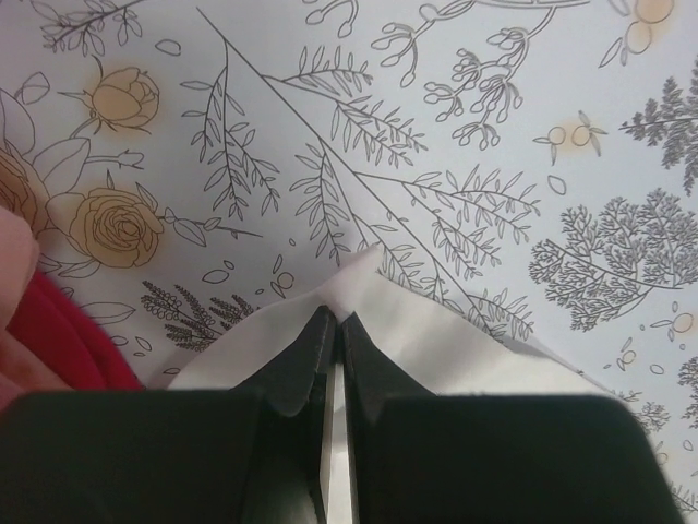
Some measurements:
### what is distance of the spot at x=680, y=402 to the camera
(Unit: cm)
The camera is 18.8 centimetres from the spot at x=680, y=402.

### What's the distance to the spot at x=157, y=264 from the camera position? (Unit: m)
Roughly 0.141 metres from the viewpoint.

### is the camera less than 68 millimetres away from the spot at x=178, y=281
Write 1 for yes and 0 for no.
0

